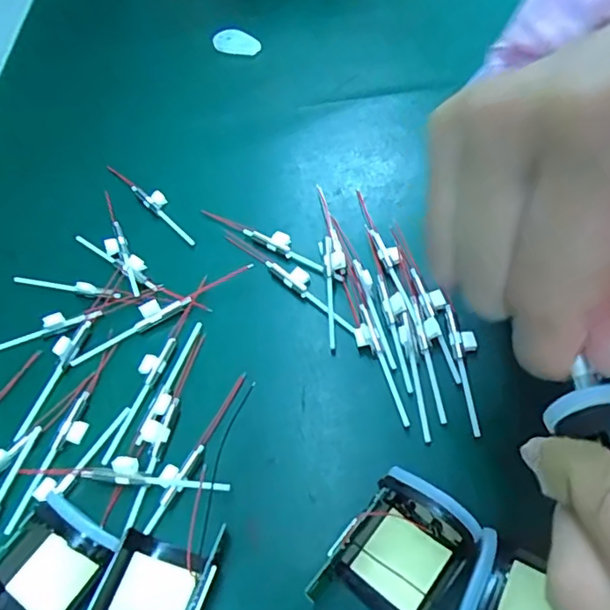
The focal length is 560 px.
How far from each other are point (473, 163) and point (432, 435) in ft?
0.40

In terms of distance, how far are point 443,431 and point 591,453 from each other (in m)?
0.11

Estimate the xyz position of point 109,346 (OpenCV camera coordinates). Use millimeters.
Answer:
(-90, 19, 255)

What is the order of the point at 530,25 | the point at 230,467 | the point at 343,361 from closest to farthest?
1. the point at 530,25
2. the point at 230,467
3. the point at 343,361

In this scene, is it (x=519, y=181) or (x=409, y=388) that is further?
(x=409, y=388)

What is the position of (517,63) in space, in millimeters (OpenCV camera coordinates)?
(67, -77, 177)

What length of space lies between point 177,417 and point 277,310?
6.6cm

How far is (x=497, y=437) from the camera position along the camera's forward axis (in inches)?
8.37

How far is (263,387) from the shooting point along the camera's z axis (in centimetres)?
23.6

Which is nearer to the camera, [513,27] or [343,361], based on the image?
[513,27]

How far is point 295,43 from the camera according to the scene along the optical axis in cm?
40.3

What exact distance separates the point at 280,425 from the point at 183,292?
8.6cm

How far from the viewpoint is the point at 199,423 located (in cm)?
22.9

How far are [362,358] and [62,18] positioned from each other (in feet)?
1.49

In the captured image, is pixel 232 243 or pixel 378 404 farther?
pixel 232 243

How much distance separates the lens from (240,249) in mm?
281

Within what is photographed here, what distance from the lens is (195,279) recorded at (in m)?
0.27

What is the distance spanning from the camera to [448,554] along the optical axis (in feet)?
0.62

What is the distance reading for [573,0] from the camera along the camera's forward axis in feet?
0.53

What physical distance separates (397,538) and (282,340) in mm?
97

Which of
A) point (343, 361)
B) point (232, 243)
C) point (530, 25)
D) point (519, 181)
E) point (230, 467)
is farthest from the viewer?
point (232, 243)

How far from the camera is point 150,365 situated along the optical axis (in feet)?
0.80

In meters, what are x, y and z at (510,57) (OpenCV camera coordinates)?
(0.065, -0.079, 0.177)
